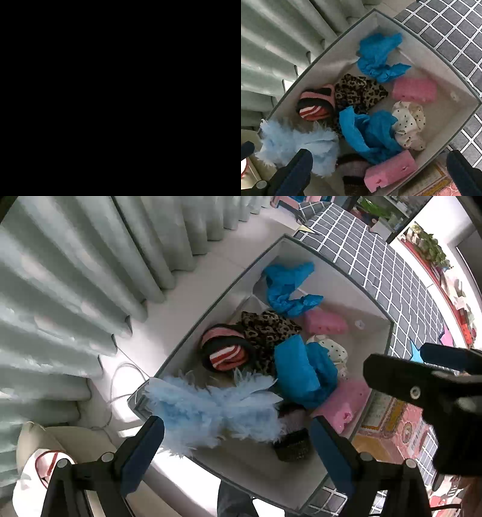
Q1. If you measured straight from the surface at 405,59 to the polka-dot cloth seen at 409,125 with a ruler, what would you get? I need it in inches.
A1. 5.0

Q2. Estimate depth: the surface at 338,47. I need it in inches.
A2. 9.0

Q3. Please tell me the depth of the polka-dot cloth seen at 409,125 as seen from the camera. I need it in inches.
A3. 8.1

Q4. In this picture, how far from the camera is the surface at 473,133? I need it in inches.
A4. 9.2

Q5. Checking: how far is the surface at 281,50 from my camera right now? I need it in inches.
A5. 28.1

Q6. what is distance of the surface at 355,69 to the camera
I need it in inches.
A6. 11.8

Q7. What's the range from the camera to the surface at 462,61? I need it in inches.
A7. 10.0

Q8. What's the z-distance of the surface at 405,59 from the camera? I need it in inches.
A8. 10.9

